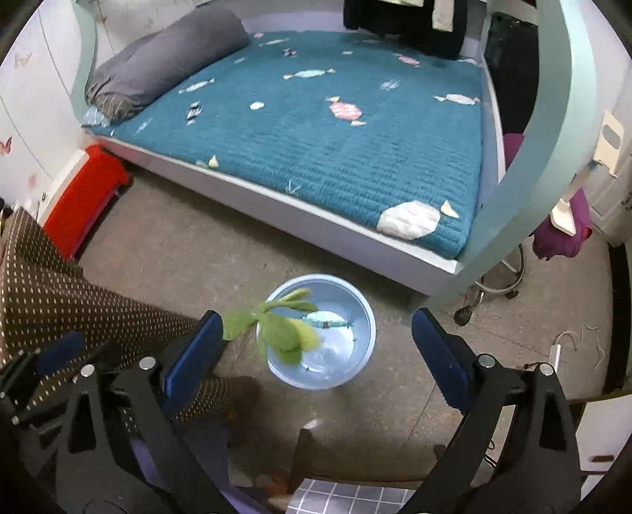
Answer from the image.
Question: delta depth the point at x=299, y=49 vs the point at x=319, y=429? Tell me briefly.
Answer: Estimated 11.7 in.

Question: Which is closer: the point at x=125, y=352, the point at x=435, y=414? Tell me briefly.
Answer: The point at x=125, y=352 is nearer the lens.

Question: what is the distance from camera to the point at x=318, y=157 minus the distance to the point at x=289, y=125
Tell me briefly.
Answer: Close to -2.8 in.

